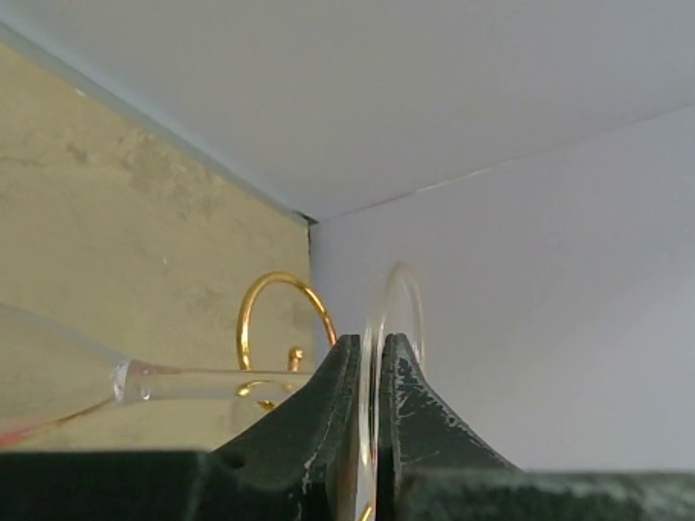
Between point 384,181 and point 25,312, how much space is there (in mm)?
519

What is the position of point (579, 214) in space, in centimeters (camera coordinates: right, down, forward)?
(31.6, -6.2, 78.0)

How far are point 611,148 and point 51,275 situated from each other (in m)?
0.684

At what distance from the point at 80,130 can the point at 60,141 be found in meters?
0.029

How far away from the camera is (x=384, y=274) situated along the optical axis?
0.894 meters

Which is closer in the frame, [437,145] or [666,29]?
[666,29]

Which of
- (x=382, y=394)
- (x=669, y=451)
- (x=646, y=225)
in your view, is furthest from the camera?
(x=646, y=225)

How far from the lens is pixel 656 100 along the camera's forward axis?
0.728 m

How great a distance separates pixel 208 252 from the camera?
721 mm

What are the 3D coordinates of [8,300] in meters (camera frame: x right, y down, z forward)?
(-0.266, 0.031, 0.494)

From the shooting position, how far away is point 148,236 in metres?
0.642

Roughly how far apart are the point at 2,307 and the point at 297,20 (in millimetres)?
362

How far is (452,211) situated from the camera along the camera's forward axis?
0.876 meters

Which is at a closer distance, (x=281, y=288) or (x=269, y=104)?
(x=269, y=104)

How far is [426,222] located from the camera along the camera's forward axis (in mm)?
892

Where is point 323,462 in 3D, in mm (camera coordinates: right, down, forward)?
(-3, 24, 73)

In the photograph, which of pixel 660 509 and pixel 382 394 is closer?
pixel 660 509

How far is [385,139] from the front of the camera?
78.4 centimetres

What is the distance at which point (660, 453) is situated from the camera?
661 mm

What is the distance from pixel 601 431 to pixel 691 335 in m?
0.159

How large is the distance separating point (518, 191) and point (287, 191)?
33.8 centimetres

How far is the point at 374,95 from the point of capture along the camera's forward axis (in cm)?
69.8

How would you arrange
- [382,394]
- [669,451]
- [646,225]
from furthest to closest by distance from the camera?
[646,225], [669,451], [382,394]
